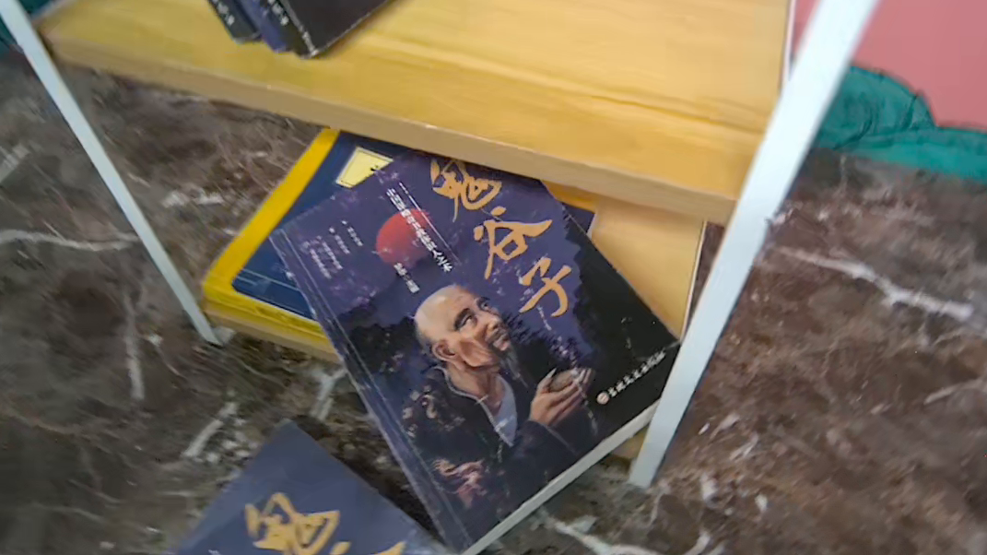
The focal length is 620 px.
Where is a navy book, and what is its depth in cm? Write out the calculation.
Location: (507, 355)
Endpoints: (362, 398), (602, 257)
Size in the image = √((602 - 362)² + (398 - 257)²) = 278 px
True size ≈ 14.7 cm
Depth = focal length · true size / size in the image = 620 · 14.7 / 278 = 32.8 cm
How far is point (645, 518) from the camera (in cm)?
34.9
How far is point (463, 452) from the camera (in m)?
0.294
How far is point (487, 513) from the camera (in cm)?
27.7
